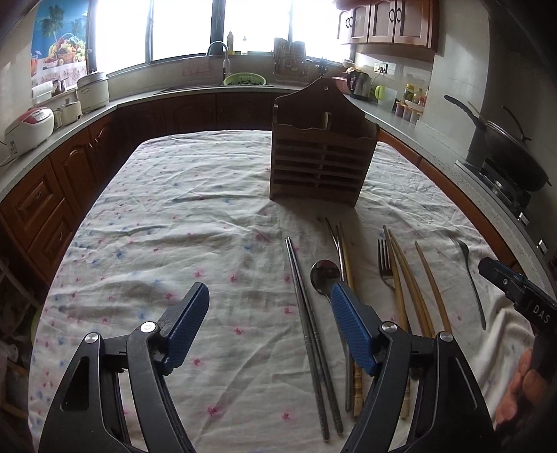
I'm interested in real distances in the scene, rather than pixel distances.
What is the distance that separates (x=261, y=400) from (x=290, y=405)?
0.023 meters

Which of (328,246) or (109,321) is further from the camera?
(328,246)

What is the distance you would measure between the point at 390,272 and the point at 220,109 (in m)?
1.341

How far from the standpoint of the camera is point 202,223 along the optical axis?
0.904 ft

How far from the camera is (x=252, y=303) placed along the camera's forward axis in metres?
0.199

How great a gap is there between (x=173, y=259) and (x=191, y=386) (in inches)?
5.55

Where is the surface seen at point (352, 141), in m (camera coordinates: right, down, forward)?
(0.114, -0.117, 0.257)

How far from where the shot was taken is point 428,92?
2.231ft

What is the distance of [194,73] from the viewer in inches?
54.60

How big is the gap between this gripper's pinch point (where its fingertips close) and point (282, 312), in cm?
7.9

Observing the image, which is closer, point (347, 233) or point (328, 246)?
point (328, 246)

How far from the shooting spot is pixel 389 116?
862 mm

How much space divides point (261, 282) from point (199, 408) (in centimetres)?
13.8

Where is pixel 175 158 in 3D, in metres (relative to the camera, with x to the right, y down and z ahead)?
(-0.202, -0.153, 0.421)

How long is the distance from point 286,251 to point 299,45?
5.957 feet

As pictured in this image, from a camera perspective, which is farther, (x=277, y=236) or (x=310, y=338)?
(x=277, y=236)

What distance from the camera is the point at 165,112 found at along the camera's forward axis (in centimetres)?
113.1

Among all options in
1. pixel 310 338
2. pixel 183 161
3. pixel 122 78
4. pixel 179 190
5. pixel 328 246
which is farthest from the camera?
pixel 122 78

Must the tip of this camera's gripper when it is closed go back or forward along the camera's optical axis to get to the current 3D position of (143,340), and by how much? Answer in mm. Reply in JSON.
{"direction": "back", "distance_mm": 67}

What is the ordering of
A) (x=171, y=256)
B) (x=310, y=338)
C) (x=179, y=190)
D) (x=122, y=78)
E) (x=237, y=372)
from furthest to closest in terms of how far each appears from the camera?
(x=122, y=78) → (x=179, y=190) → (x=171, y=256) → (x=310, y=338) → (x=237, y=372)

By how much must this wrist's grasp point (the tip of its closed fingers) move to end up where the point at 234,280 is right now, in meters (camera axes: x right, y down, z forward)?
(-0.034, 0.018, 0.085)

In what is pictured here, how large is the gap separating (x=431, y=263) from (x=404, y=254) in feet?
0.169

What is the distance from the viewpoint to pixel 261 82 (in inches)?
51.34

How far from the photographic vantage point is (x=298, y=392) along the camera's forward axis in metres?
0.137

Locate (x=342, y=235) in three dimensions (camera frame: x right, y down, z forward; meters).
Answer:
(0.098, 0.008, 0.274)

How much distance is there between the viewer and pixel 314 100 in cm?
27.5

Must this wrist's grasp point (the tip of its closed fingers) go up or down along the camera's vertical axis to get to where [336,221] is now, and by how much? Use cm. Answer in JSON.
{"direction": "up", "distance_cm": 4.6}
